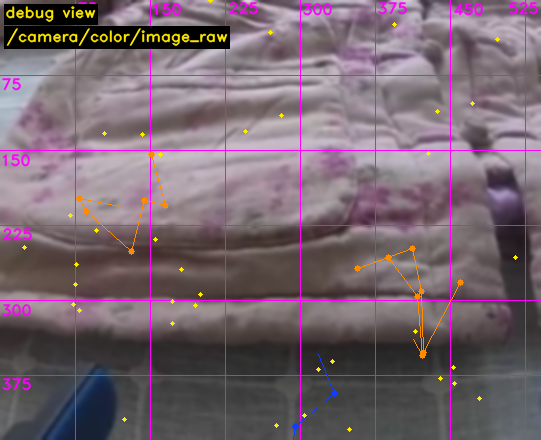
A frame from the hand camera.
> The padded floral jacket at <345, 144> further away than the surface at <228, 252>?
yes
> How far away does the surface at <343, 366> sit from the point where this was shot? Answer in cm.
24.6cm
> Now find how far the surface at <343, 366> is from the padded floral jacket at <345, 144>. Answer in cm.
13.3cm
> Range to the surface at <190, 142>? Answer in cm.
32.6cm
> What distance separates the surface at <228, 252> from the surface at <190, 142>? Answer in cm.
10.5cm
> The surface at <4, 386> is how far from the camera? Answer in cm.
24.4cm
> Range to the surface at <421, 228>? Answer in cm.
25.3cm
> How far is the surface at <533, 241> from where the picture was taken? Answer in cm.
24.5cm
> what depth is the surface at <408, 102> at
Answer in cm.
33.5cm
